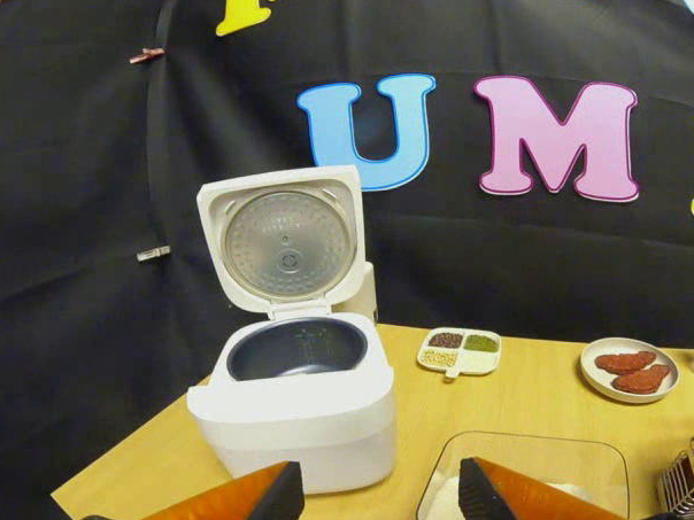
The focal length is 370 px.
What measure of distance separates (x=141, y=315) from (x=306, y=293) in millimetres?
654

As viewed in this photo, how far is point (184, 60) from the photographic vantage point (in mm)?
865

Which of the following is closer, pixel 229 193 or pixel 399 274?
pixel 229 193

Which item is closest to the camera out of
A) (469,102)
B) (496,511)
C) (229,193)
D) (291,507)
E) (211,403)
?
(496,511)

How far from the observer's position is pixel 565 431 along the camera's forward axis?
425mm

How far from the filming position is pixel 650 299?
23.50 inches

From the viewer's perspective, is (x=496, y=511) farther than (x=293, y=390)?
No

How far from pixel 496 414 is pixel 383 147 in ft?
2.15

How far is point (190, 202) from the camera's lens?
38.84 inches

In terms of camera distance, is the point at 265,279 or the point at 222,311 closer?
the point at 265,279

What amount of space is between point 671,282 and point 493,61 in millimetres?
667

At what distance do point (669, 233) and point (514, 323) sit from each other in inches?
17.13

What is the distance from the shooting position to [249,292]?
59.3 centimetres

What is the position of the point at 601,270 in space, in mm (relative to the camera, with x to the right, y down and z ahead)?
(533, 9, 641)

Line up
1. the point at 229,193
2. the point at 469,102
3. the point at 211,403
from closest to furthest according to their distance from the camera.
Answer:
the point at 211,403 < the point at 229,193 < the point at 469,102

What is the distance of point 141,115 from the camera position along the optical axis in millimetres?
907

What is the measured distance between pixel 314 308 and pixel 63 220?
2.411 feet

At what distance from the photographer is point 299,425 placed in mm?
319

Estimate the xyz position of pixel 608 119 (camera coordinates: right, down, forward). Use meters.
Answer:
(0.523, -0.353, 0.568)

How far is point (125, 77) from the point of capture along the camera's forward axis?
823 mm

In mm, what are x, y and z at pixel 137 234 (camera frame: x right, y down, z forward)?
(-609, -100, 948)

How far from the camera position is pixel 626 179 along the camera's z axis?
581 mm

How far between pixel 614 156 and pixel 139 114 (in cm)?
122.5
